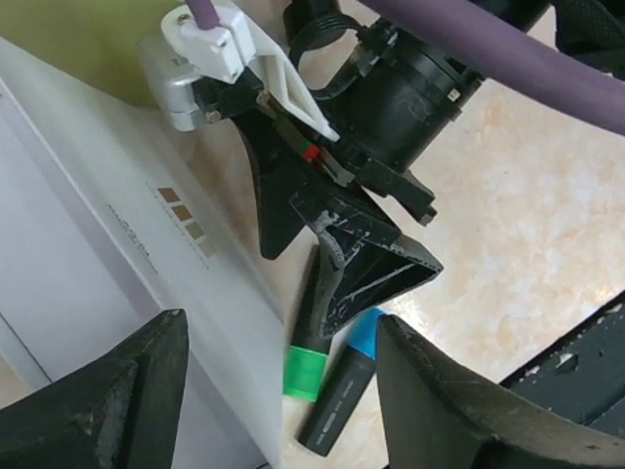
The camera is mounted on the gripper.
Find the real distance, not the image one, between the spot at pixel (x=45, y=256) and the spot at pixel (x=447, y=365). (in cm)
Straight-line distance, the spot at pixel (x=45, y=256) to the spot at pixel (x=447, y=365): 11.4 centimetres.

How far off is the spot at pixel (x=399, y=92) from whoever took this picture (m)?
The camera sees the spot at pixel (x=399, y=92) at a depth of 0.256 metres.

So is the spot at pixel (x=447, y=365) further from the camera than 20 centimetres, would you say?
No

